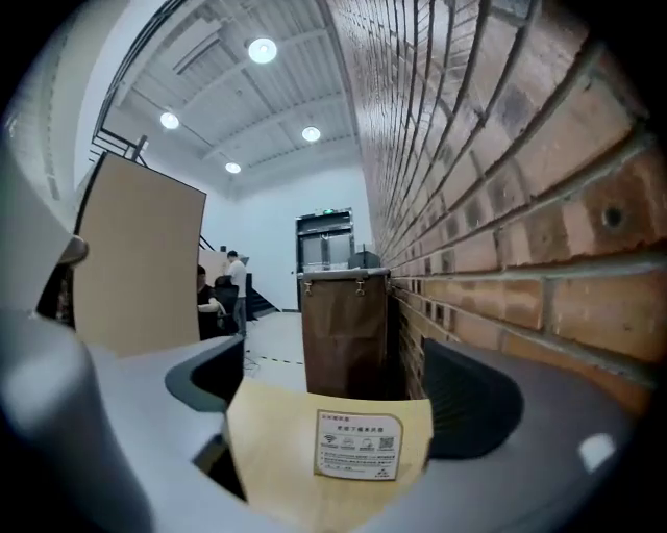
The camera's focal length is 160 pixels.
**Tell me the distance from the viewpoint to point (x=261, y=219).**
That's 506 cm.

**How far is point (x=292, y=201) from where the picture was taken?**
I'd say 488 cm.

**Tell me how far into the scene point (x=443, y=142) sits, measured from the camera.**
Close to 21 cm.

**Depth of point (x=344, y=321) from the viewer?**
61 cm, roughly.

